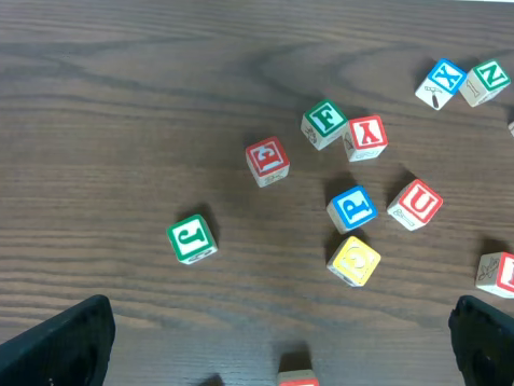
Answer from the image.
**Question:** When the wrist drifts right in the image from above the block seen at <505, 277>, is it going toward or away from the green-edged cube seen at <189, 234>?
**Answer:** away from

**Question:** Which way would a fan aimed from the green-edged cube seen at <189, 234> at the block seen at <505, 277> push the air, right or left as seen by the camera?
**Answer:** right

